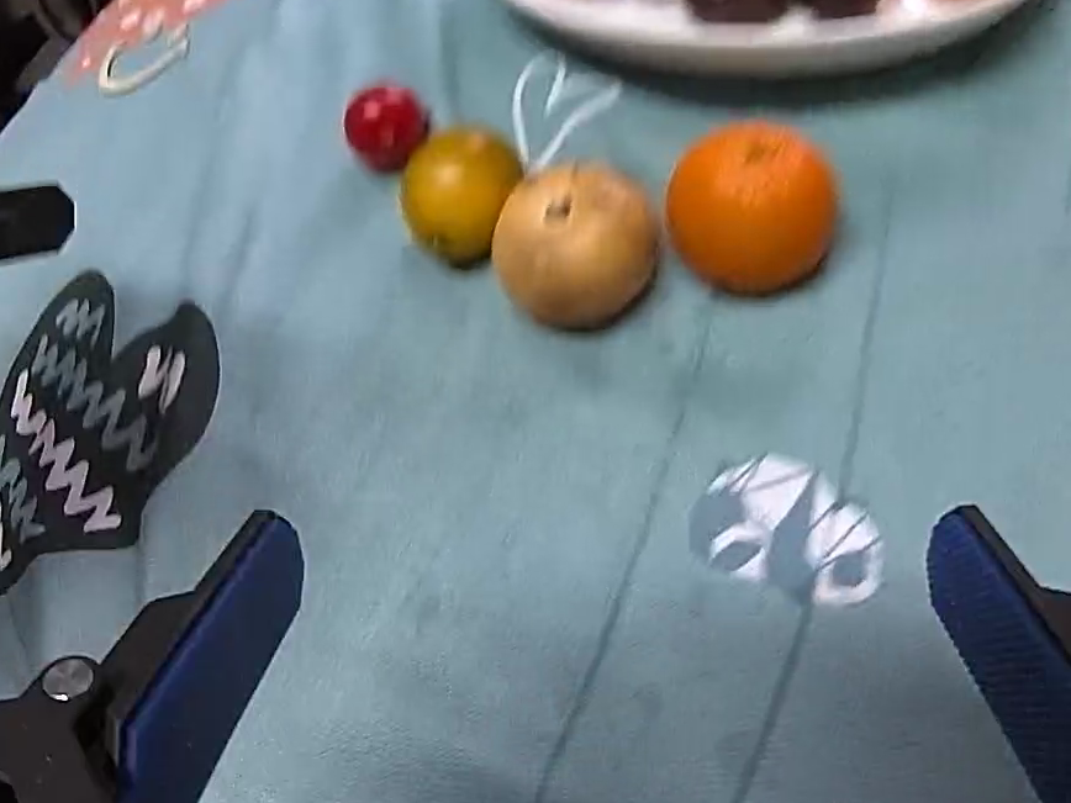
<question>If this shot were printed on clear film and looked at from the front, would the orange at (749, 205) appear on the left or right of the yellow-green fruit at (460, 177)? Format: JSON</question>
<answer>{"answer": "right"}</answer>
<question>If the arm must stay on the far side of the orange at (749, 205) from the yellow-green fruit at (460, 177), which side of the orange at (749, 205) should it be on, right or left? Format: JSON</question>
<answer>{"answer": "right"}</answer>
